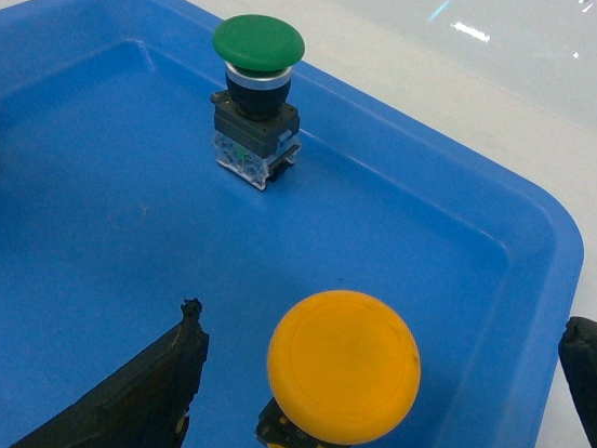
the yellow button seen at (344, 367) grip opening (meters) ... 0.04
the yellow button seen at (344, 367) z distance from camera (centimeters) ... 10
